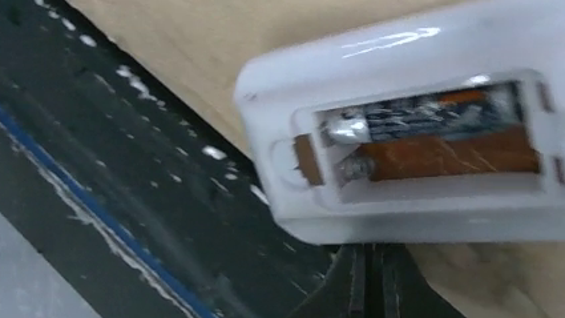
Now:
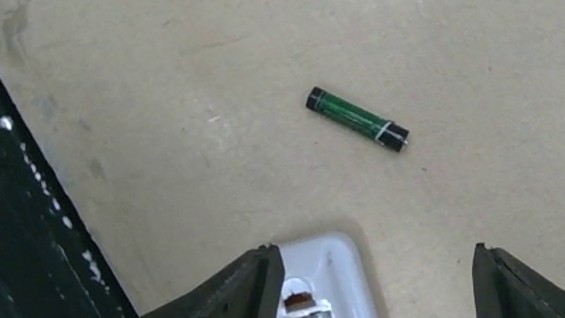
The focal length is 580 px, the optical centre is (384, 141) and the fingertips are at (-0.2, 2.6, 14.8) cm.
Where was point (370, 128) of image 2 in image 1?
out of view
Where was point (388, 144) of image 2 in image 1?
out of view
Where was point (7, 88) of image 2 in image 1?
out of view
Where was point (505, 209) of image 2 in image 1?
out of view
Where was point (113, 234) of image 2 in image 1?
[133, 28]
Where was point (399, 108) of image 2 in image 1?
out of view
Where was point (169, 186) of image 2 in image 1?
out of view
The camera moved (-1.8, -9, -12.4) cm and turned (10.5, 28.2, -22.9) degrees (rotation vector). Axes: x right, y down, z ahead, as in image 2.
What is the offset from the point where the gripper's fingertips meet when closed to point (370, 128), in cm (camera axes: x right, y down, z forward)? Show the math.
Same point in image 1: out of view, so can't triangulate
Depth ≈ 22.9 cm
Right of the camera = (x − centre x) × depth / focal length = (370 − 384) × 22.9 / 580 = -0.6 cm
Down from the camera = (y − centre y) × depth / focal length = (128 − 141) × 22.9 / 580 = -0.5 cm
From the fingertips = (right, down, depth) − fingertips = (-0.6, -0.5, 22.9) − (-0.2, 2.6, 14.8) = (-0.4, -3.1, 8.1) cm
Would the fingertips close on that exact spot? no
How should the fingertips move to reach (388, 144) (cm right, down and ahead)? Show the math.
Same point in image 1: out of view, so can't triangulate
Depth ≈ 22.9 cm
Right of the camera = (x − centre x) × depth / focal length = (388 − 384) × 22.9 / 580 = 0.2 cm
Down from the camera = (y − centre y) × depth / focal length = (144 − 141) × 22.9 / 580 = 0.1 cm
From the fingertips = (right, down, depth) − fingertips = (0.2, 0.1, 22.9) − (-0.2, 2.6, 14.8) = (0.4, -2.5, 8.1) cm
Would the fingertips close on that exact spot? no
